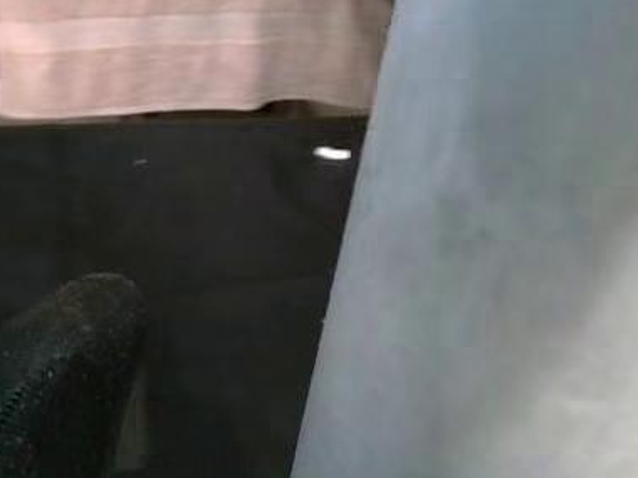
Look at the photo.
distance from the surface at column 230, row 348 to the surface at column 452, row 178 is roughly 8.7 inches
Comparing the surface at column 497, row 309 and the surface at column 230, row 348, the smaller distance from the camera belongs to the surface at column 497, row 309.
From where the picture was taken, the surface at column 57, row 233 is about 11.9 inches away.
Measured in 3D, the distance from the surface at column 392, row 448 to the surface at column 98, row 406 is 1.3 inches.
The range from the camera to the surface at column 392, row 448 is 2.7 inches.
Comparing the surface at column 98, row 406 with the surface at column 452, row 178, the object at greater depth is the surface at column 98, row 406.
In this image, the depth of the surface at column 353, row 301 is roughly 2.7 inches.
